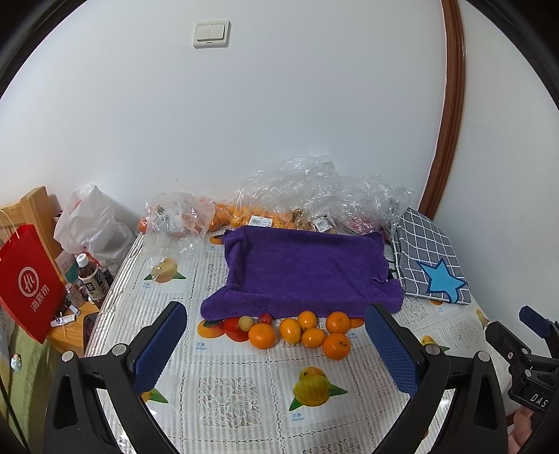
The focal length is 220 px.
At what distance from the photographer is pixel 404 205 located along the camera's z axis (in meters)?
0.52

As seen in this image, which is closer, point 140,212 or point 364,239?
point 364,239

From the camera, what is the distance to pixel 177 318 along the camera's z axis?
0.310 feet

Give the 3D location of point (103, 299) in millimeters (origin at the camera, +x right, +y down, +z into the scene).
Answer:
(-414, 137, 378)

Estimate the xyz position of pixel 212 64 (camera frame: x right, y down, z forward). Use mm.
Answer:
(-159, -447, 384)

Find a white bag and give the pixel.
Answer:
(91,223)

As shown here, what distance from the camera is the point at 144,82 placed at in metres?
0.37

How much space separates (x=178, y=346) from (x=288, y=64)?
65.4 centimetres

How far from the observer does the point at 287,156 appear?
564 millimetres

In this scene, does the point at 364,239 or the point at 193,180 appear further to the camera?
the point at 193,180

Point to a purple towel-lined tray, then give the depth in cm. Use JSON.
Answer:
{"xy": [304, 269], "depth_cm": 44.6}

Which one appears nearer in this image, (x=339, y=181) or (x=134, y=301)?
(x=134, y=301)

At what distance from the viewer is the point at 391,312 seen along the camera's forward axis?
14.04 inches

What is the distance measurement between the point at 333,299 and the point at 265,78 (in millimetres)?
533

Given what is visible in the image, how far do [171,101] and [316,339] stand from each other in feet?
2.04

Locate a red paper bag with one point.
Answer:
(28, 279)

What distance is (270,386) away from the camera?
0.806ft

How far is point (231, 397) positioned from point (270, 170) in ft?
1.65

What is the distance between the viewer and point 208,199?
0.56m

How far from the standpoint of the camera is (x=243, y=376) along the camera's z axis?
0.25 m

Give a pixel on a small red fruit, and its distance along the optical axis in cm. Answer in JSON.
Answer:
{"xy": [265, 317], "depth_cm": 32.0}
